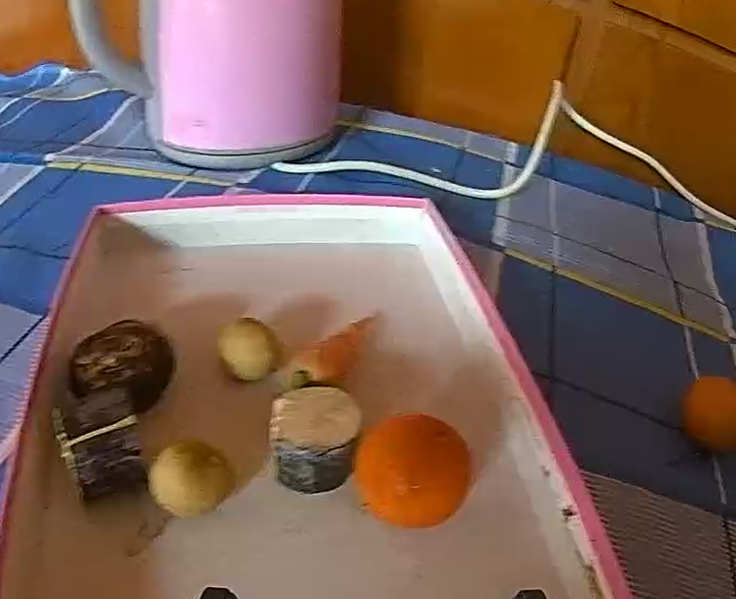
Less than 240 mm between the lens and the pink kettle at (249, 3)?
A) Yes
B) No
B)
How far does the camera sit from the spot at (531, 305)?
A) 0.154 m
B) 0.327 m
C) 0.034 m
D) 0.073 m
B)
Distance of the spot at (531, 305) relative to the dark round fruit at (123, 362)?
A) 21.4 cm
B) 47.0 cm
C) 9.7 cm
A)
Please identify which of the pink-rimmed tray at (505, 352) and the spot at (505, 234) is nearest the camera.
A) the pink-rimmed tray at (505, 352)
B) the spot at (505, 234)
A)
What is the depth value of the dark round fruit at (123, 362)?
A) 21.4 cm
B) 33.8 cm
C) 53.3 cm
A)
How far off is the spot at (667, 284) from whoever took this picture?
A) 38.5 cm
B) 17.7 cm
A)
